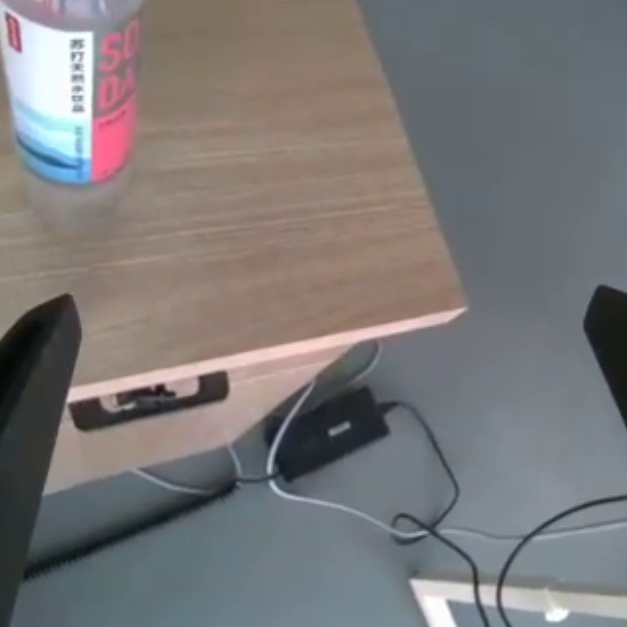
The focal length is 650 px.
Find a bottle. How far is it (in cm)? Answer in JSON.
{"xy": [70, 30], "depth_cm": 22.2}
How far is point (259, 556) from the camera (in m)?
1.068
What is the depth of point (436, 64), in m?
1.539
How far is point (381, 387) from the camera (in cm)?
123.4
